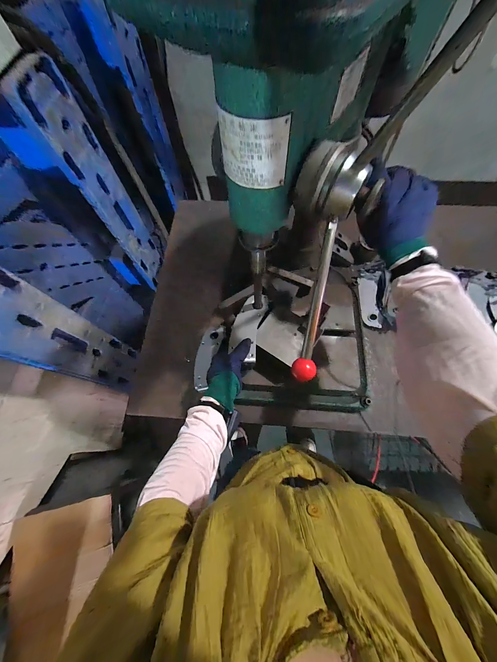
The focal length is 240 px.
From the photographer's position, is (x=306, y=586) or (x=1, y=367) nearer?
(x=306, y=586)

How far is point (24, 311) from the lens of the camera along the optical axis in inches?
19.33

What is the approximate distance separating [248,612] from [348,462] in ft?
4.047

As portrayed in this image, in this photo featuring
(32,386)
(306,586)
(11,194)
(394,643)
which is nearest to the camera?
(394,643)

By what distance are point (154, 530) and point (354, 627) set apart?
210mm

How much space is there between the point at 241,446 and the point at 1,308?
1104 millimetres

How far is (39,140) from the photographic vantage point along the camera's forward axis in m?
0.511

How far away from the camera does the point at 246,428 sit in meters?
1.255

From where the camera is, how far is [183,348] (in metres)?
0.697

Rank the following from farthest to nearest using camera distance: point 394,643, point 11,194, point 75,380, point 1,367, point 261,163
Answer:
point 75,380, point 1,367, point 11,194, point 261,163, point 394,643

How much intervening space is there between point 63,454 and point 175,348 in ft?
2.076

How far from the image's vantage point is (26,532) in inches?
26.27

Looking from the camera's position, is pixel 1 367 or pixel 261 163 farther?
pixel 1 367

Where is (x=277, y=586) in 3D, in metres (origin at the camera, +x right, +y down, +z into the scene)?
(0.022, 0.192, 0.178)

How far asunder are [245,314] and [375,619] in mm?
482

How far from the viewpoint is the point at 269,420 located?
0.618 meters

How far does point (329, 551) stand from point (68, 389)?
0.945 meters

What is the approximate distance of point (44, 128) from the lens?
488 millimetres

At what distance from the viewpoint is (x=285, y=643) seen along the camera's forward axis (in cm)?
15.5

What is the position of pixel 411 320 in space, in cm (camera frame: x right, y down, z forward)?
(22.6, -1.5, 32.8)

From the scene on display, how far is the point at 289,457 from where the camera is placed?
413mm

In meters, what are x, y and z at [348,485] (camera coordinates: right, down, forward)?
(0.108, 0.167, 0.256)

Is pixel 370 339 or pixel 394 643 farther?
pixel 370 339
